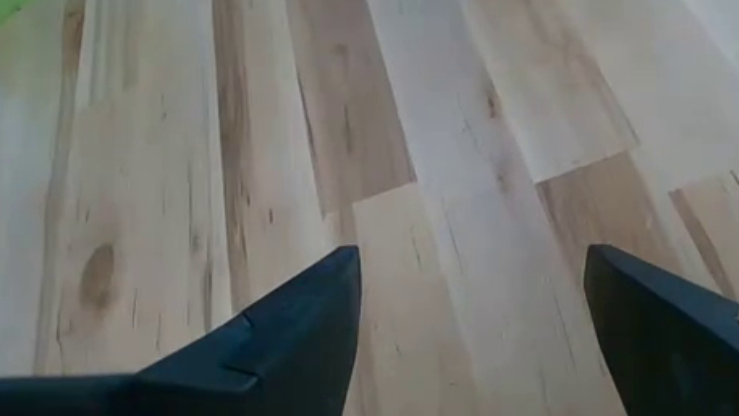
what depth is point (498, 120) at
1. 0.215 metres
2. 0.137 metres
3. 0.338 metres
1
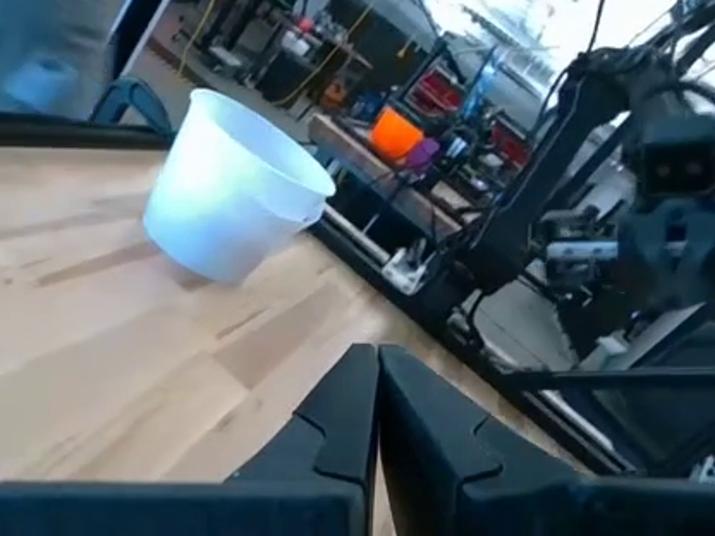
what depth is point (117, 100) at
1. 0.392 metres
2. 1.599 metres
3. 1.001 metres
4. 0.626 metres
4
